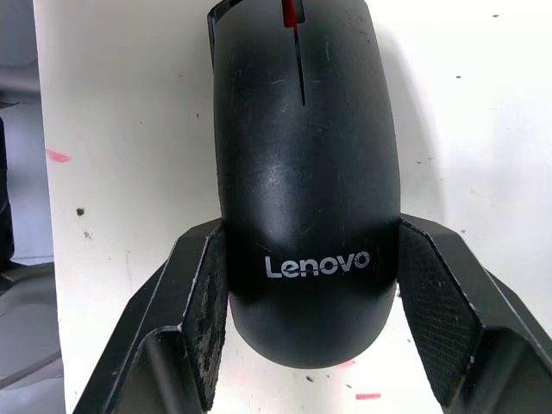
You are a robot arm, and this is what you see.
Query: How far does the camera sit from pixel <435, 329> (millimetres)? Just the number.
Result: 70
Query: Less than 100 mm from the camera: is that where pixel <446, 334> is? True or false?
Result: True
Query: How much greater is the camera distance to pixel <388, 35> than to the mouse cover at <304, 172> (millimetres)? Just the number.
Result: 53
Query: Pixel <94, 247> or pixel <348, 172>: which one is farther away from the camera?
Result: pixel <94, 247>
